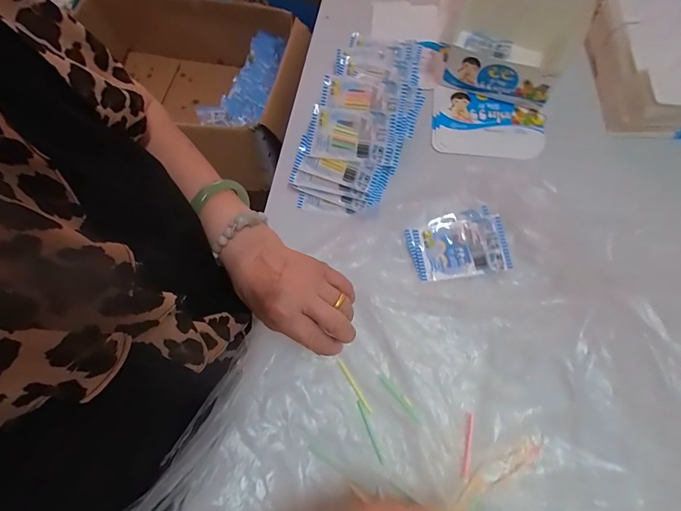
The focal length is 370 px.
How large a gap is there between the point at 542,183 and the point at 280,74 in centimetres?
57.9

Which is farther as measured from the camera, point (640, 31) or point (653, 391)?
point (640, 31)

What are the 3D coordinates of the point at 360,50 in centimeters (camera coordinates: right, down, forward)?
(2.9, -29.1, 51.9)

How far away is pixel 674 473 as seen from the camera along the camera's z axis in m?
0.329

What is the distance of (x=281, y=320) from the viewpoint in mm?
310

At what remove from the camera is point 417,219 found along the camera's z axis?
445 millimetres

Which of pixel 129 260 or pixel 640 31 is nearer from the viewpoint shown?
pixel 129 260

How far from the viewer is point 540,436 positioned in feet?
1.202

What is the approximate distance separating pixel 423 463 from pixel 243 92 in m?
0.710

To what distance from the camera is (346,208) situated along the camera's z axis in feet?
1.516

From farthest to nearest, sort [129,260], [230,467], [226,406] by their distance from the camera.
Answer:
[230,467] > [226,406] > [129,260]

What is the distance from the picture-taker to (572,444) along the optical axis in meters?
0.359

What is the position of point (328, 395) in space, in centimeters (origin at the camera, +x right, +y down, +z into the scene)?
(-1.3, 15.0, 39.3)

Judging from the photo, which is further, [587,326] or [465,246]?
[465,246]

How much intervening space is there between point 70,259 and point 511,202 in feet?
1.352

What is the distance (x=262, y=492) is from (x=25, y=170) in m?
0.338

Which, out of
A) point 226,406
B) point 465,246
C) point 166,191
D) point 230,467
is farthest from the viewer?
point 465,246

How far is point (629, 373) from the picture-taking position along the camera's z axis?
13.93 inches

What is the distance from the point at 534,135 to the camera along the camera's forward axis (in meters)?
0.491

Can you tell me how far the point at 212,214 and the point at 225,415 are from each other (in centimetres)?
18.5

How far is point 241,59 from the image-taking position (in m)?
0.849

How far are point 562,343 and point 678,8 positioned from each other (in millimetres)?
472

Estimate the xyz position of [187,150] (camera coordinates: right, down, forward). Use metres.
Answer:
(-0.162, -0.112, 0.387)
